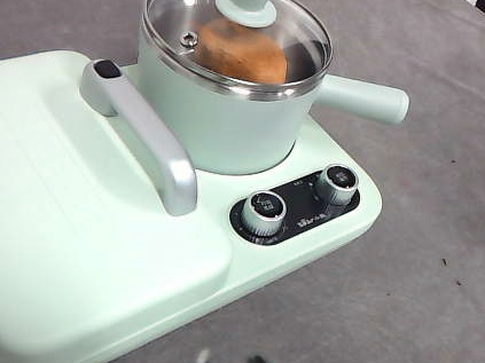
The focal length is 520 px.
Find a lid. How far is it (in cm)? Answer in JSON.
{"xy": [232, 32], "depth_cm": 41.3}
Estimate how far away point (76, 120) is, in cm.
39.8
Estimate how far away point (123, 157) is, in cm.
38.6
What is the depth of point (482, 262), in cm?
53.5
